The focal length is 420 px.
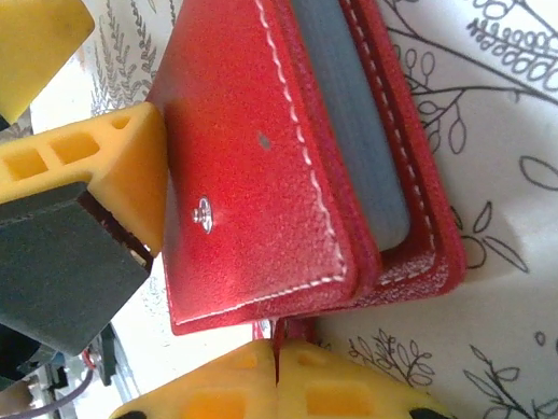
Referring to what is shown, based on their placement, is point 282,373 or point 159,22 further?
point 159,22

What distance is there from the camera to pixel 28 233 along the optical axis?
0.278 ft

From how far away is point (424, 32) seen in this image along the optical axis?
61 mm

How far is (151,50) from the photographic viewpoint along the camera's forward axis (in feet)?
0.491

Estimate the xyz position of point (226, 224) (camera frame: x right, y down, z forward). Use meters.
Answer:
(-0.010, 0.003, 0.084)

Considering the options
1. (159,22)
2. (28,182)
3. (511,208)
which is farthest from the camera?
(159,22)

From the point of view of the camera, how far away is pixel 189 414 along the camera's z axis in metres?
0.069

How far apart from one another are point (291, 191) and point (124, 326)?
10.37 inches

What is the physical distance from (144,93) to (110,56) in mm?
48

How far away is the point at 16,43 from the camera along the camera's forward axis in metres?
0.165

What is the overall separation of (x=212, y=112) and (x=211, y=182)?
1.5cm

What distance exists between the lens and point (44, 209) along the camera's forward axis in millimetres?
84

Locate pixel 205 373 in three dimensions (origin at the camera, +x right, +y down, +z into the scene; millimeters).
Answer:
(-13, 29, 75)

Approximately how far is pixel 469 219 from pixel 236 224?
40mm

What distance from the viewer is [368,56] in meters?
0.064

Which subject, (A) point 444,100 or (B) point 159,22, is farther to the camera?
(B) point 159,22

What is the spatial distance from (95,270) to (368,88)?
7.8 centimetres

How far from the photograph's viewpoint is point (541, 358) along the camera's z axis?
5.7 cm

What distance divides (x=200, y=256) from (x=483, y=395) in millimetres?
65

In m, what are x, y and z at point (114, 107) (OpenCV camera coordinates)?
(-0.080, -0.050, 0.203)

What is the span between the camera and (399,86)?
0.062 metres

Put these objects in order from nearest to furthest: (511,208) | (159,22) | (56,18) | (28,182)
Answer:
1. (511,208)
2. (28,182)
3. (159,22)
4. (56,18)
